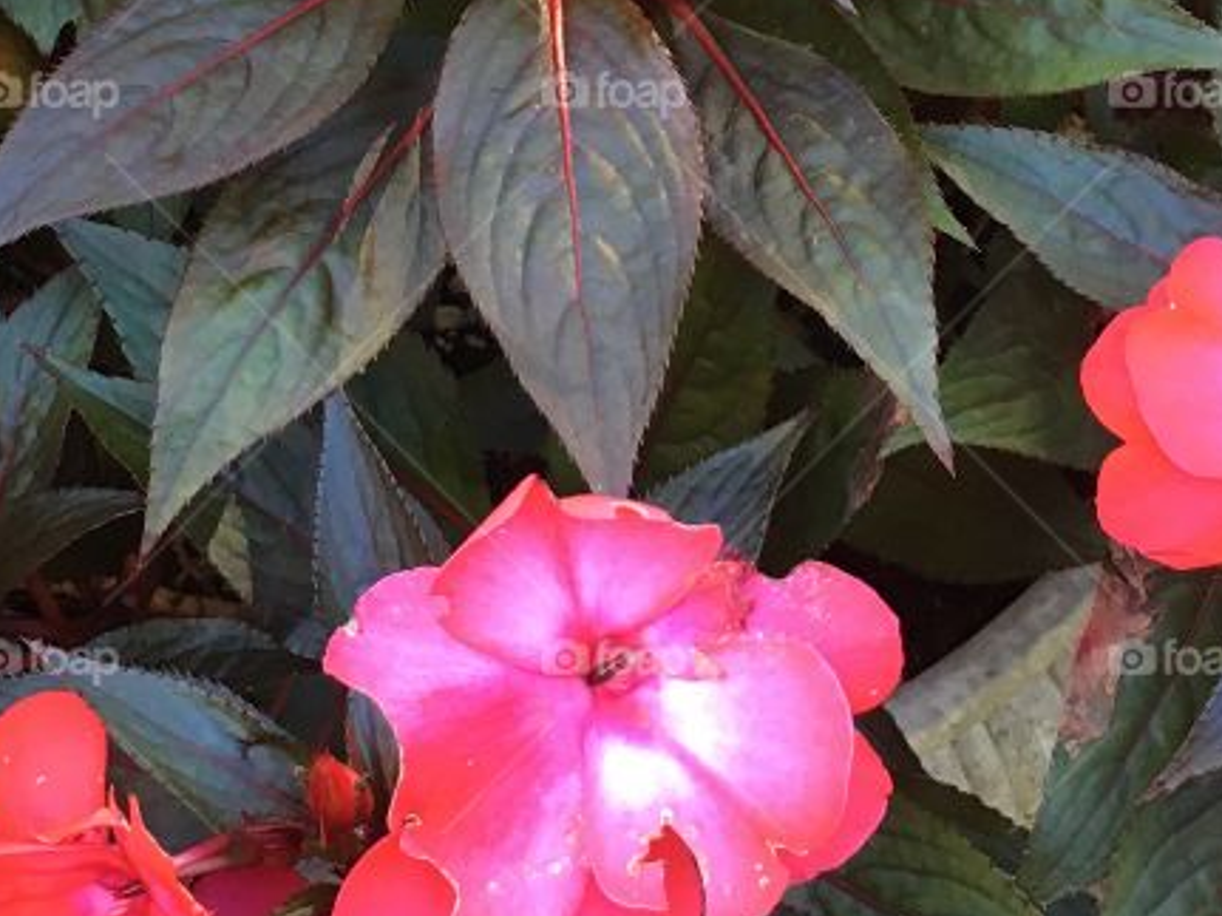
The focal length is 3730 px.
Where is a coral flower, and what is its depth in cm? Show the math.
Location: (622, 716)
Endpoints: (324, 665), (877, 758)
Size in the image = √((877 − 324)² + (758 − 665)²) = 561 px
True size ≈ 6.5 cm
Depth = focal length × true size / size in the image = 3730 × 6.5 / 561 = 43.2 cm
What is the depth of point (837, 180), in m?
0.479
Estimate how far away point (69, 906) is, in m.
0.457
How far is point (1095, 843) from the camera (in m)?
0.503
